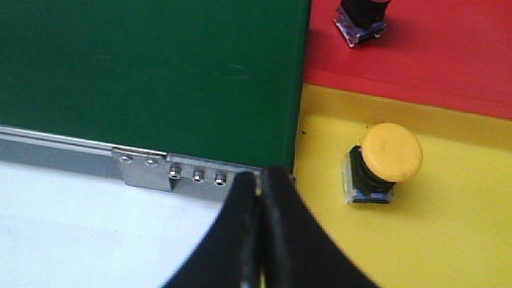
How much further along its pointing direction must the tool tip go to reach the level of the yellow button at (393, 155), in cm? 17.5 centimetres.
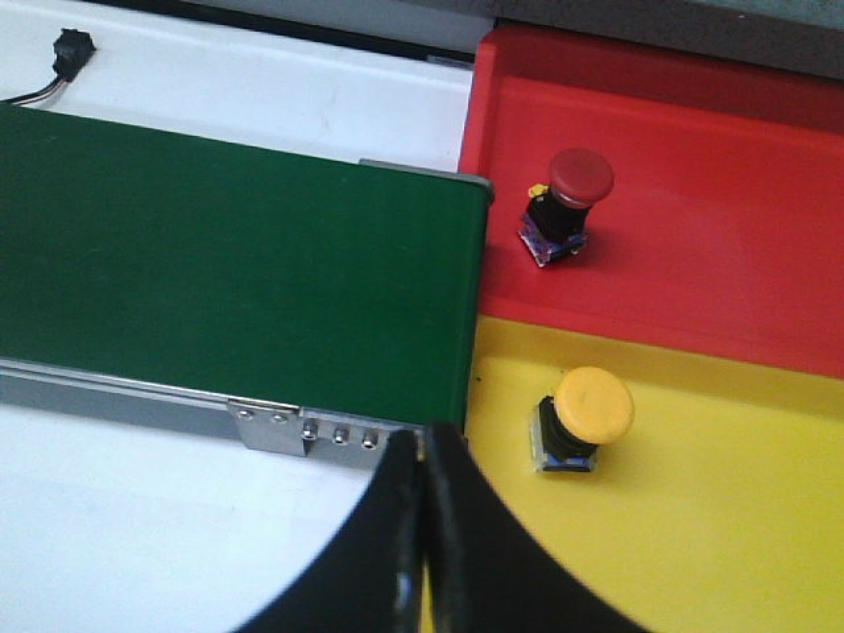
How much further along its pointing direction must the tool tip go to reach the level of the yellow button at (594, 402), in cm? 17.6 centimetres.
